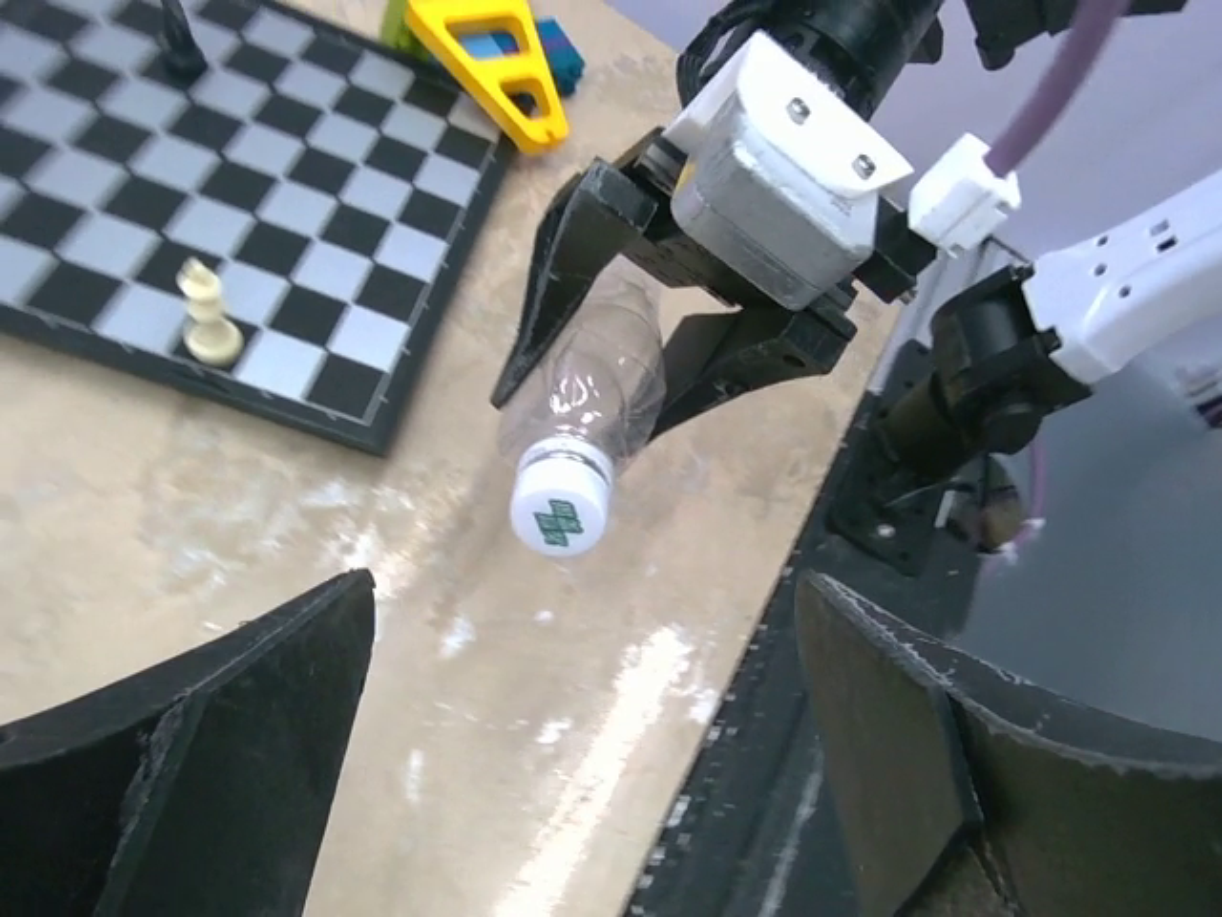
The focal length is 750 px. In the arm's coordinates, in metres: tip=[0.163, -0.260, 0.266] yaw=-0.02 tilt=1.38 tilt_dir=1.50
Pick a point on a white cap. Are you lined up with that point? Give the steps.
White cap: pixel (562, 488)
Spot straight below the gripper: (466, 769)
Gap right in the picture: about 0.004 m
Gap up in the picture: about 0.050 m
Picture right, in the arm's axes = (cos(yaw), sin(yaw)) = (cos(-0.02), sin(-0.02)) = (1.000, -0.020)
Picture up, in the arm's axes = (-sin(yaw), cos(yaw)) = (0.020, 1.000)
Move = gap right * picture right + gap up * picture up = 0.004 * (1.000, -0.020) + 0.050 * (0.020, 1.000) = (0.005, 0.050) m
Target = tip + move = (0.163, -0.260) + (0.005, 0.050) = (0.168, -0.210) m
Distance to move = sqrt(0.005^2 + 0.050^2) = 0.050 m
Lined up (within 0.02 m)? 0.050 >= 0.02, so no
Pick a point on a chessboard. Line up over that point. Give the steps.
Chessboard: pixel (325, 170)
Spot straight below the gripper: (466, 769)
Gap right in the picture: about -0.128 m
Gap up in the picture: about 0.343 m
Picture right, in the arm's axes = (cos(yaw), sin(yaw)) = (cos(-0.02), sin(-0.02)) = (1.000, -0.020)
Picture up, in the arm's axes = (-sin(yaw), cos(yaw)) = (0.020, 1.000)
Move = gap right * picture right + gap up * picture up = -0.128 * (1.000, -0.020) + 0.343 * (0.020, 1.000) = (-0.121, 0.346) m
Target = tip + move = (0.163, -0.260) + (-0.121, 0.346) = (0.042, 0.086) m
Distance to move = sqrt((-0.121)^2 + 0.346^2) = 0.367 m
Lined up to begin with (within 0.02 m)? 0.367 >= 0.02, so no
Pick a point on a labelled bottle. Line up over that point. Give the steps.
Labelled bottle: pixel (579, 419)
Spot straight below the gripper: (466, 769)
Gap right in the picture: about 0.010 m
Gap up in the picture: about 0.081 m
Picture right, in the arm's axes = (cos(yaw), sin(yaw)) = (cos(-0.02), sin(-0.02)) = (1.000, -0.020)
Picture up, in the arm's axes = (-sin(yaw), cos(yaw)) = (0.020, 1.000)
Move = gap right * picture right + gap up * picture up = 0.010 * (1.000, -0.020) + 0.081 * (0.020, 1.000) = (0.012, 0.081) m
Target = tip + move = (0.163, -0.260) + (0.012, 0.081) = (0.175, -0.179) m
Distance to move = sqrt(0.012^2 + 0.081^2) = 0.082 m
Lined up to begin with (within 0.02 m)? 0.082 >= 0.02, so no
